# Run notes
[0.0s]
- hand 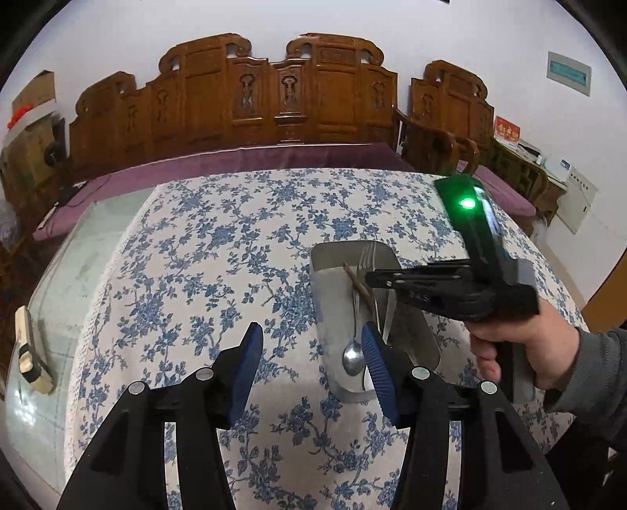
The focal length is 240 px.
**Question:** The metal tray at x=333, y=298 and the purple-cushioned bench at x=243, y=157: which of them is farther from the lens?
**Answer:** Comparing the purple-cushioned bench at x=243, y=157 and the metal tray at x=333, y=298, the more distant object is the purple-cushioned bench.

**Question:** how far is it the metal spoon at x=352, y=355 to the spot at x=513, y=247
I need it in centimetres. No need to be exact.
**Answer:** The Euclidean distance from the metal spoon at x=352, y=355 to the spot at x=513, y=247 measures 52 centimetres.

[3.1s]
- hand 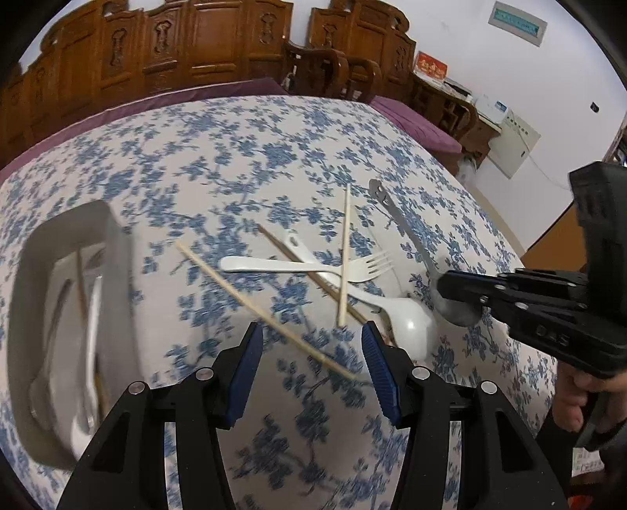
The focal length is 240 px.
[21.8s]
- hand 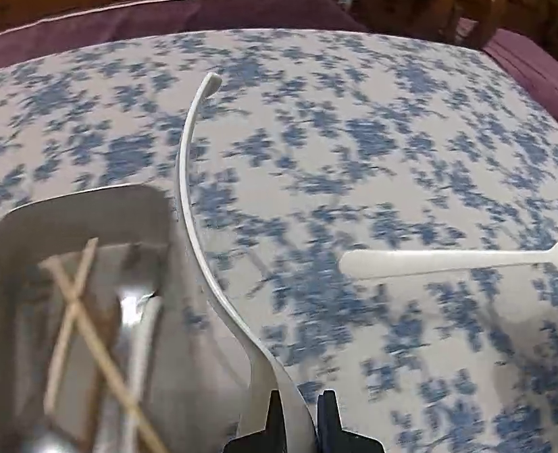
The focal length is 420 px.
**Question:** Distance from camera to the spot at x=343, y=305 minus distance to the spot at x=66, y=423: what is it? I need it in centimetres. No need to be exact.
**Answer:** The depth gap between the spot at x=66, y=423 and the farther spot at x=343, y=305 is 7 centimetres.

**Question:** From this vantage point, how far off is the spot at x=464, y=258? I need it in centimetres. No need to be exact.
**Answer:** From the lens, the spot at x=464, y=258 is about 18 centimetres away.

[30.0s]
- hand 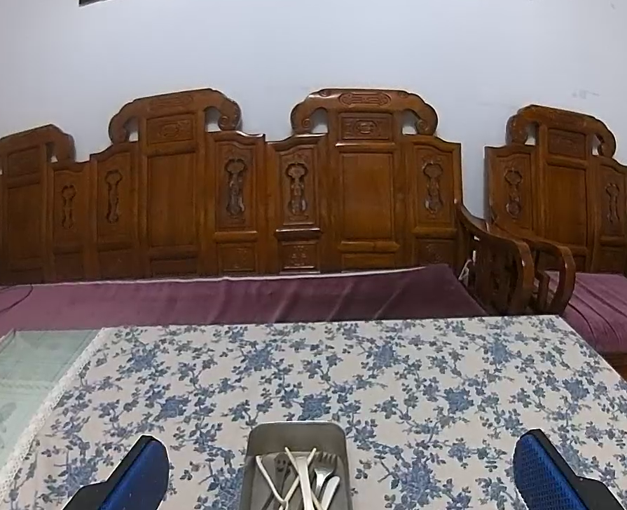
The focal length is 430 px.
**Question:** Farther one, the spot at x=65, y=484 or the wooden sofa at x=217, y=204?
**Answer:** Comparing the spot at x=65, y=484 with the wooden sofa at x=217, y=204, the object at greater depth is the wooden sofa at x=217, y=204.

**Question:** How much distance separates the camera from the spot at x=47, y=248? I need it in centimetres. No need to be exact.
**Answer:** The depth at the spot at x=47, y=248 is 155 centimetres.

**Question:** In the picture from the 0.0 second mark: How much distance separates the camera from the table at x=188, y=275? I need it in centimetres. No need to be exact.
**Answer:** From the lens, the table at x=188, y=275 is about 36 centimetres away.

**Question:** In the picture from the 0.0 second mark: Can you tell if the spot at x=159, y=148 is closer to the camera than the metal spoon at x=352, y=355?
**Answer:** No

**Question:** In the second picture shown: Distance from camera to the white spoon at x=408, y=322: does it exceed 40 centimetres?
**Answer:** No

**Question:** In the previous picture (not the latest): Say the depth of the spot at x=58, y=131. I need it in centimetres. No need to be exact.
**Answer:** The range from the camera to the spot at x=58, y=131 is 38 centimetres.

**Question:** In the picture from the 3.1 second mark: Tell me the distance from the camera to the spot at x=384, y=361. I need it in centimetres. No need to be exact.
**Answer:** The depth at the spot at x=384, y=361 is 8 centimetres.

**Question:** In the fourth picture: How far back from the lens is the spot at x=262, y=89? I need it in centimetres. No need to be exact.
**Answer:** The spot at x=262, y=89 has a depth from the camera of 150 centimetres.

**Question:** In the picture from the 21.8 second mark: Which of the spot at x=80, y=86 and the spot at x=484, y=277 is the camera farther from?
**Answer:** From the camera's viewpoint, the farther of the spot at x=80, y=86 and the spot at x=484, y=277 is the spot at x=80, y=86.

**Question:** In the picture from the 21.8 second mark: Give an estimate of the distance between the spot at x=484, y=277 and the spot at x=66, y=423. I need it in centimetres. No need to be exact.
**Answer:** The estimated distance from the spot at x=66, y=423 to the spot at x=484, y=277 is 31 centimetres.

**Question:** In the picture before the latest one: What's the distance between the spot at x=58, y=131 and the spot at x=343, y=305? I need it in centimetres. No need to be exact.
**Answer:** The estimated distance from the spot at x=343, y=305 to the spot at x=58, y=131 is 33 centimetres.

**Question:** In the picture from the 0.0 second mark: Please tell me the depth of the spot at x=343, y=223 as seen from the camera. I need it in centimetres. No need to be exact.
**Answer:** From the lens, the spot at x=343, y=223 is about 47 centimetres away.

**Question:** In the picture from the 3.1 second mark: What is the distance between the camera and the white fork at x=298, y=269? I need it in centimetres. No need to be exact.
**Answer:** The distance between the camera and the white fork at x=298, y=269 comes out to 21 centimetres.

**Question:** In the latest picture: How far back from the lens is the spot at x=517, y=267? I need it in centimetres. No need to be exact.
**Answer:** The spot at x=517, y=267 has a depth from the camera of 99 centimetres.

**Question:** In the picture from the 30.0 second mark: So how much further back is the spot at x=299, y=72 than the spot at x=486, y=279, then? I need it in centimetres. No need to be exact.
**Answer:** The distance from the camera to the spot at x=299, y=72 exceeds that to the spot at x=486, y=279 by 27 centimetres.

